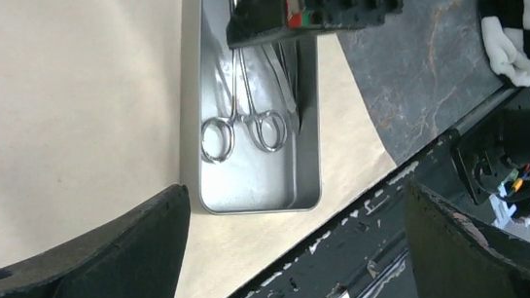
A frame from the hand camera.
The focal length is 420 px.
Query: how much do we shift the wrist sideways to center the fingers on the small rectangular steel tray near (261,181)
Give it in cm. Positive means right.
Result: -2.4
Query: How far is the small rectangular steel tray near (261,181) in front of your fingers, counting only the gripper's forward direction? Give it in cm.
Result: 8.2
